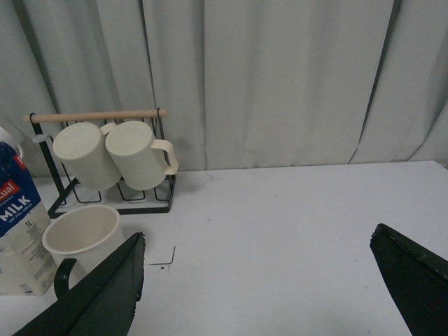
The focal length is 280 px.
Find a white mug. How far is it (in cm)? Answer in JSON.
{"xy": [78, 146], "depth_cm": 42.6}
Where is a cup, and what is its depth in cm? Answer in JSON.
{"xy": [86, 234], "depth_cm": 41.7}
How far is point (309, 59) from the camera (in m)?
0.509
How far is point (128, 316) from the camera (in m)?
0.086
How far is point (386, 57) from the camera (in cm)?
50.6
